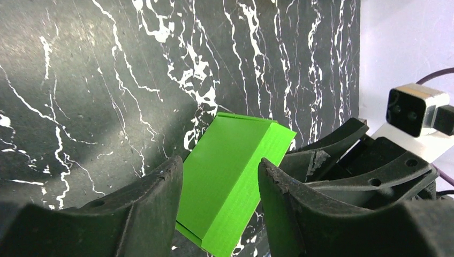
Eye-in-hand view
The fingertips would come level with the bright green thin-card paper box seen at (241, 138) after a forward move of 2.2 inches.
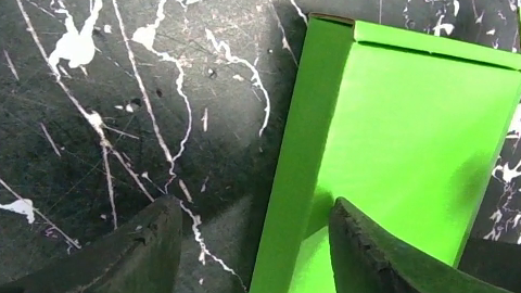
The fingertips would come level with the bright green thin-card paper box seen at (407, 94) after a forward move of 1.0 inches.
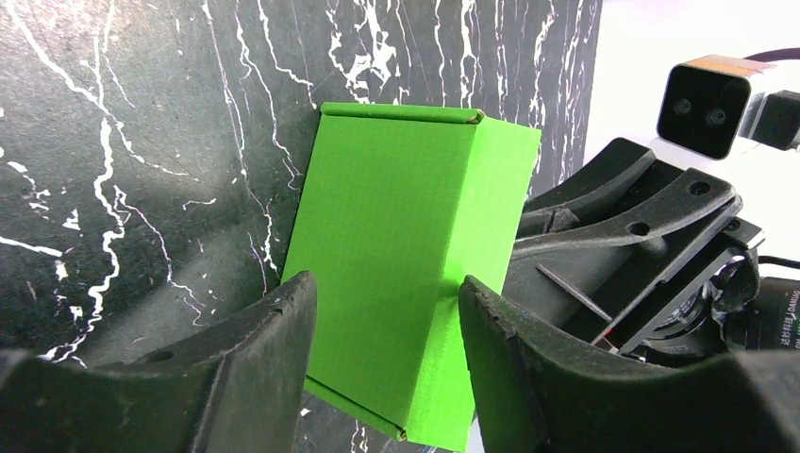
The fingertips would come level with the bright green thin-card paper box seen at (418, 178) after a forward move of 1.4 inches.
